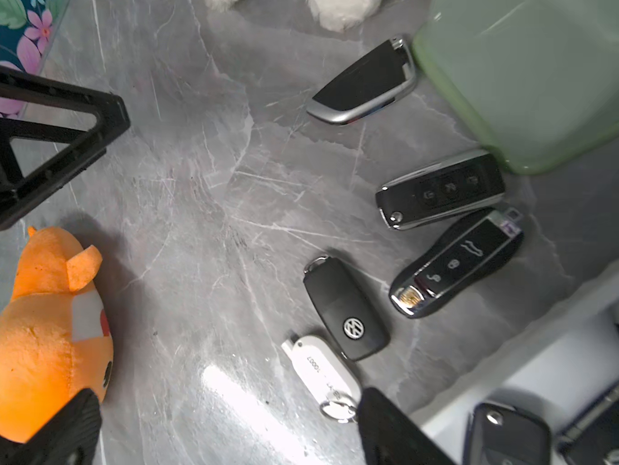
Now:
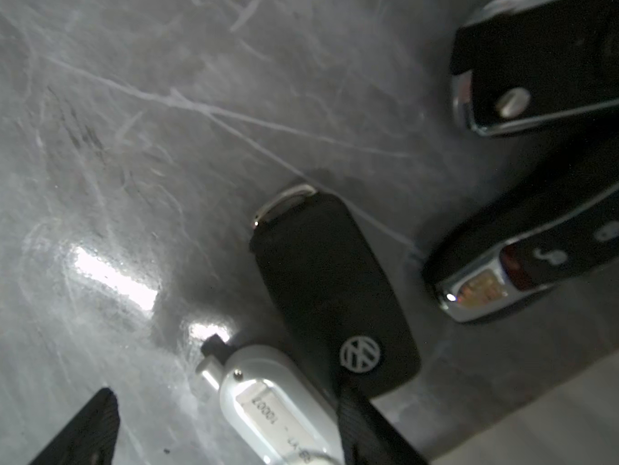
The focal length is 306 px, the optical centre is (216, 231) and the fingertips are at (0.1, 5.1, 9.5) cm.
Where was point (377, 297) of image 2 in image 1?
[358, 300]
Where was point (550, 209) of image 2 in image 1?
[429, 257]
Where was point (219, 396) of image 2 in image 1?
[291, 356]
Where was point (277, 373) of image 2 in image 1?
[320, 344]
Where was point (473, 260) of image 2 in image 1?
[403, 283]
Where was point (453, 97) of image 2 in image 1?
[382, 216]
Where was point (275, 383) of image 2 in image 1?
[318, 349]
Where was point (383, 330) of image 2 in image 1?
[363, 315]
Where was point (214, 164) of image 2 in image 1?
[289, 250]
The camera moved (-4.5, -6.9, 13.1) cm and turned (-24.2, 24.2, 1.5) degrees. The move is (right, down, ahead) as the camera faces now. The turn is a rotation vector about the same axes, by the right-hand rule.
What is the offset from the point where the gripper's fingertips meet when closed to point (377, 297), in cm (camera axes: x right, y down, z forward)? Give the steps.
In image 1: (358, 300)
Lens distortion: small
Without the rotation = (358, 300) rotated by (24.2, -24.2, -1.5) degrees = (218, 165)
Parallax in x = 218 - 377 = -159 px
Pixels from centre = 218 - 216 = 2 px
Depth = (focal length * move right - pixels from centre * move ahead) / parallax = (306 * (-4.5) - 2 * 13.1) / (-159) = (-1377 - 26.2) / (-159) = -1403.2 / (-159) = 8.8 cm
Right of the camera = (x - centre x) * depth / focal length = (377 - 216) * 8.8 / 306 = 4.6 cm
Down from the camera = (y - centre y) * depth / focal length = (297 - 231) * 8.8 / 306 = 1.9 cm
Offset = (right, down, depth) - fingertips = (4.6, 1.9, 8.8) - (0.1, 5.1, 9.5) = (4.5, -3.2, -0.7) cm
Between the fingers? no
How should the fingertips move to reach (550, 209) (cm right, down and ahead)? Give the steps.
In image 1: (429, 257)
Lens distortion: small
Without the rotation = (429, 257) rotated by (24.2, -24.2, -1.5) degrees = (277, 125)
Parallax in x = 277 - 550 = -273 px
Pixels from centre = 277 - 216 = 61 px
Depth = (focal length * move right - pixels from centre * move ahead) / parallax = (306 * (-4.5) - 61 * 13.1) / (-273) = (-1377 - 799.1) / (-273) = -2176.1 / (-273) = 8.0 cm
Right of the camera = (x - centre x) * depth / focal length = (550 - 216) * 8.0 / 306 = 8.7 cm
Down from the camera = (y - centre y) * depth / focal length = (209 - 231) * 8.0 / 306 = -0.6 cm
Offset = (right, down, depth) - fingertips = (8.7, -0.6, 8.0) - (0.1, 5.1, 9.5) = (8.6, -5.7, -1.5) cm
Between the fingers? no
